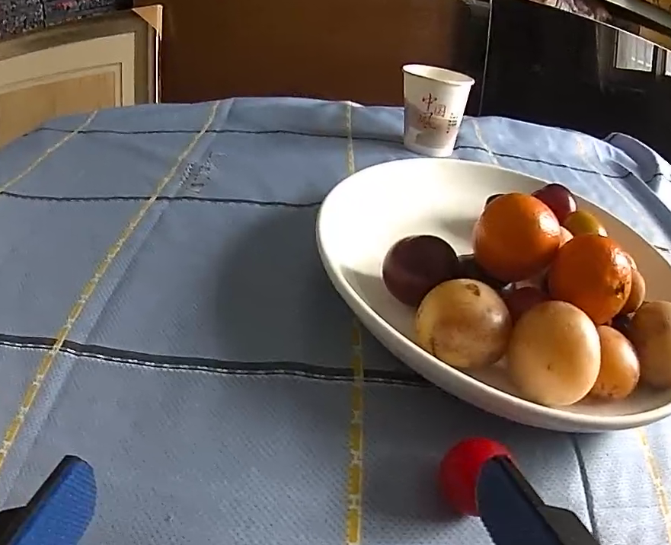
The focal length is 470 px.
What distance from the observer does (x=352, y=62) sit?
3.898 ft

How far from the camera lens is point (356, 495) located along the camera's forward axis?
0.171m

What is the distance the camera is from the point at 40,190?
35.6 cm

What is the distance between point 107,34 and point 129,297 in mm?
1144

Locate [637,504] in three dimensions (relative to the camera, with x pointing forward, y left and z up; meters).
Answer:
(0.169, -0.149, -0.103)

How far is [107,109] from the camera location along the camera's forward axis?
54.5 centimetres

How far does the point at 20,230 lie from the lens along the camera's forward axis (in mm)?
304

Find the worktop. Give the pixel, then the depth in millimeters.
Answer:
(178,302), 254 millimeters

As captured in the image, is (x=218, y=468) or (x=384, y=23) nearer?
(x=218, y=468)

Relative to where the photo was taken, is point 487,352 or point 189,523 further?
point 487,352

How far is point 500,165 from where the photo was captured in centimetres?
47.7

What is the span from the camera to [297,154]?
443 mm

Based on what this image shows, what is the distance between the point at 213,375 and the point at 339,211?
126 mm

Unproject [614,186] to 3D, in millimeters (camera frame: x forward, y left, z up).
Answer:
(489, -337, 112)

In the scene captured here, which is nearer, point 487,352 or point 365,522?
point 365,522

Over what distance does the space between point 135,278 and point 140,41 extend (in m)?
1.088

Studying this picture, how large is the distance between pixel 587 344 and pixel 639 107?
1.369 m

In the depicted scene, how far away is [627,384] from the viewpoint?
19.5cm
